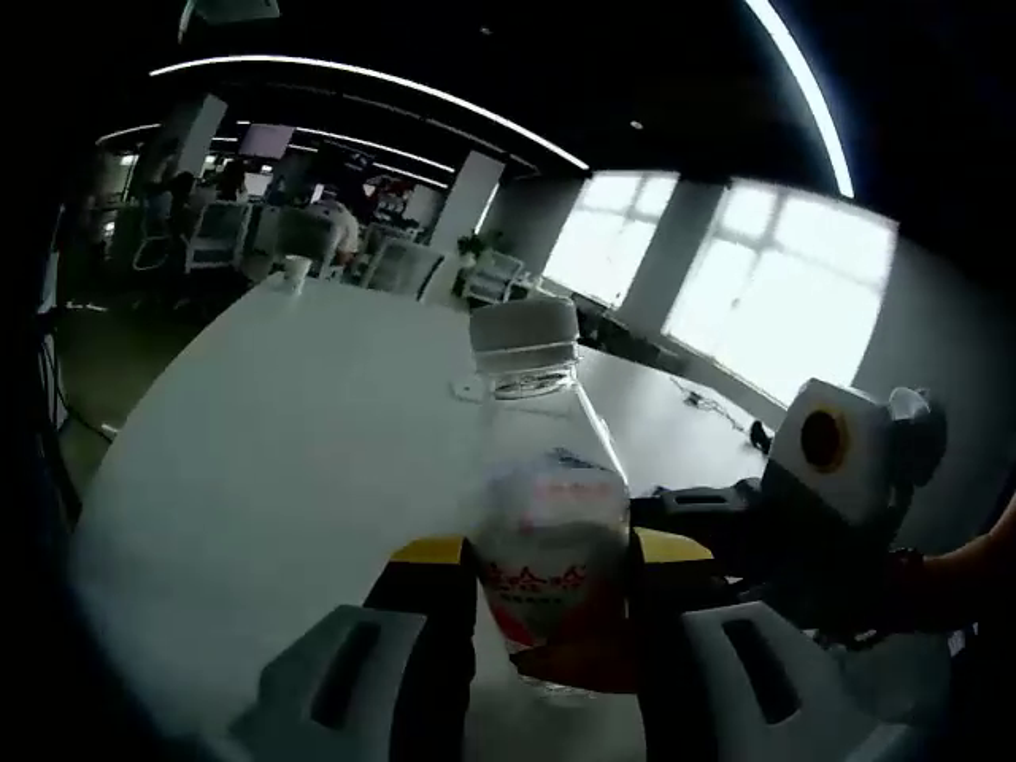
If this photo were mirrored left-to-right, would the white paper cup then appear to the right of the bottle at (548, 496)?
Yes
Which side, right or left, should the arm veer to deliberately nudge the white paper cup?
Left
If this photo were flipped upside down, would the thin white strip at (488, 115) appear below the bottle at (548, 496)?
Yes
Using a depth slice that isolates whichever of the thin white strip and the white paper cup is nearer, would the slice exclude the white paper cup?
No
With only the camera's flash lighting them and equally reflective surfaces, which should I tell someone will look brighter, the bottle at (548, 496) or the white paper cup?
The bottle
